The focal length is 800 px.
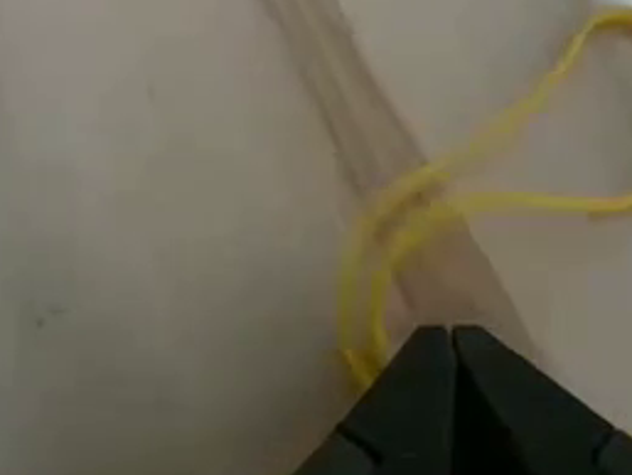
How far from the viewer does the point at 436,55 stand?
0.453 feet

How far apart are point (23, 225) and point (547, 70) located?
0.300 feet

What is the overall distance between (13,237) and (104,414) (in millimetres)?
27

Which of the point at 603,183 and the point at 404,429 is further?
the point at 603,183

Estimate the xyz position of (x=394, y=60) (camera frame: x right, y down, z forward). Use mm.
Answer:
(14, -30, 136)

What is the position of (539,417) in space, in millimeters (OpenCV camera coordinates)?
(22, 18, 77)

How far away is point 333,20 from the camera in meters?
0.135

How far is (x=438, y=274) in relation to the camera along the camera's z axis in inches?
4.85

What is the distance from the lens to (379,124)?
13.0cm

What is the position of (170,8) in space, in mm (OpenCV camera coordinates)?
(-23, -36, 129)

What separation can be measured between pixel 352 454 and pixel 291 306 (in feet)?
0.155

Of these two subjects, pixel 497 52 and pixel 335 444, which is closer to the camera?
pixel 335 444

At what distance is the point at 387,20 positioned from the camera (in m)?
0.138

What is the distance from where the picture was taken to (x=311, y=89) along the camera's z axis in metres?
0.130

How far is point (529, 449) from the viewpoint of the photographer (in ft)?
0.233

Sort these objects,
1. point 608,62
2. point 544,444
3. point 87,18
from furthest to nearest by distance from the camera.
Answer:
1. point 608,62
2. point 87,18
3. point 544,444

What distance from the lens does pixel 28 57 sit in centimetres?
12.0

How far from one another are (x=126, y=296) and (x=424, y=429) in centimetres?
5.2

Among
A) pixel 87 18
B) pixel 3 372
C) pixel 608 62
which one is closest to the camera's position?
pixel 3 372

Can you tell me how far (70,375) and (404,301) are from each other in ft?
0.156

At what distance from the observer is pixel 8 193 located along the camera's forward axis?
0.370 feet

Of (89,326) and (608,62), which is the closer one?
(89,326)

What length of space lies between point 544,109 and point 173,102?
6.4 cm
